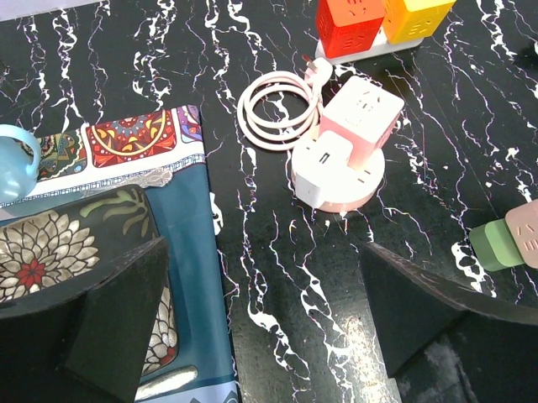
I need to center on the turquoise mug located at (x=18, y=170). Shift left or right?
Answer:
left
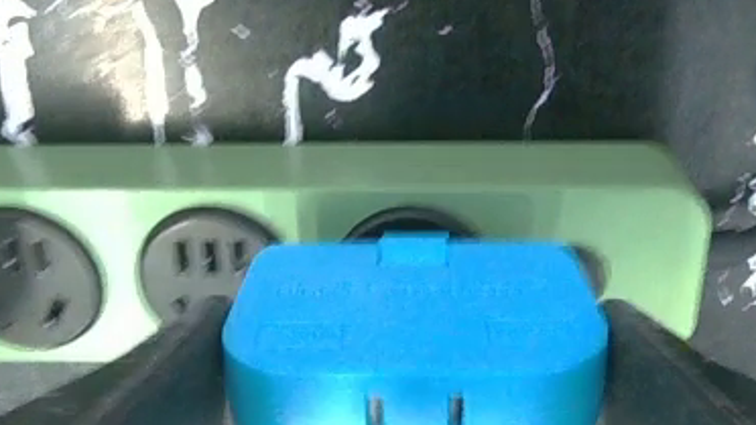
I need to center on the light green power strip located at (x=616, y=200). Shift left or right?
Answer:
right
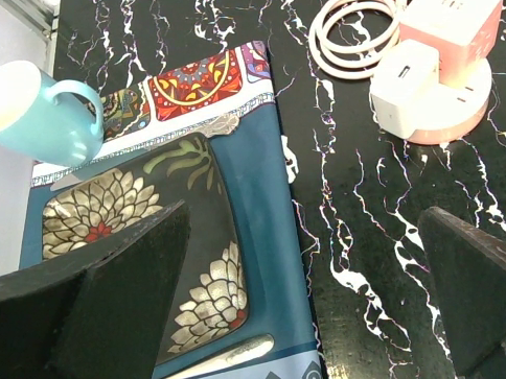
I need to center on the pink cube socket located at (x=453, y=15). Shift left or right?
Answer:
right
